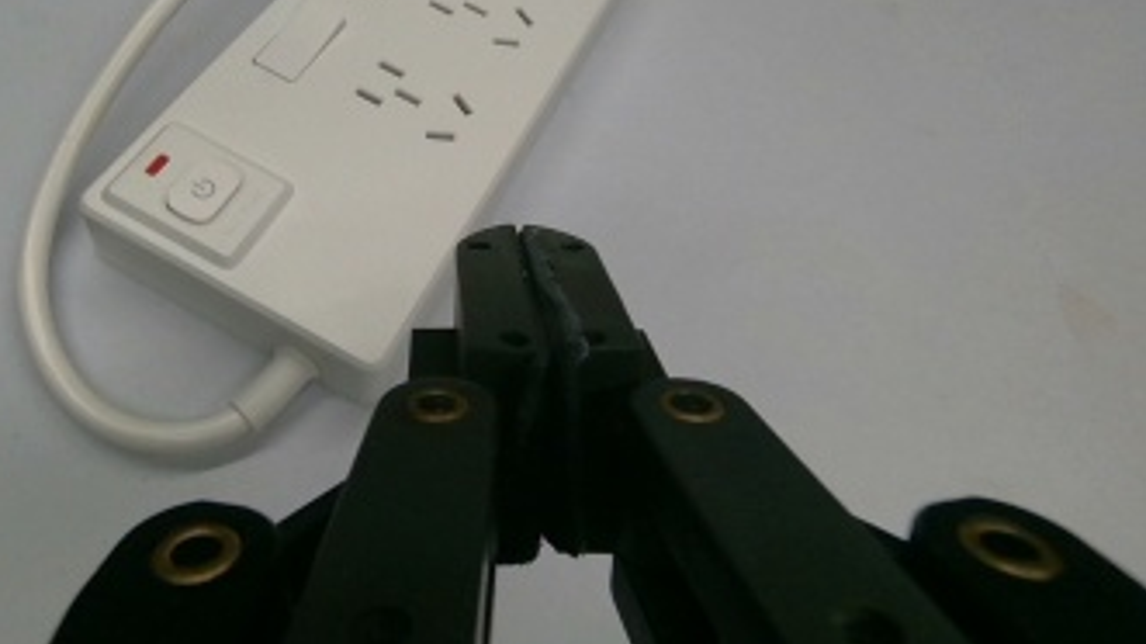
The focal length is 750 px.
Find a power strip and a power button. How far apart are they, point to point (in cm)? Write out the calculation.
Power strip: at (296, 192), depth ≈ 19.2 cm
Power button: at (206, 188), depth ≈ 18.5 cm
Gap across the image ≈ 2.1 cm
Depth gap = 19.2 - 18.5 = 0.7 cm
Total distance = √(gap across the image² + depth gap²) = √(2.1² + 0.7²) = 2.2 cm
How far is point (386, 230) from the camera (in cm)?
19.2
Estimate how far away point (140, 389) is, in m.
0.186
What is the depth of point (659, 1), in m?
0.290
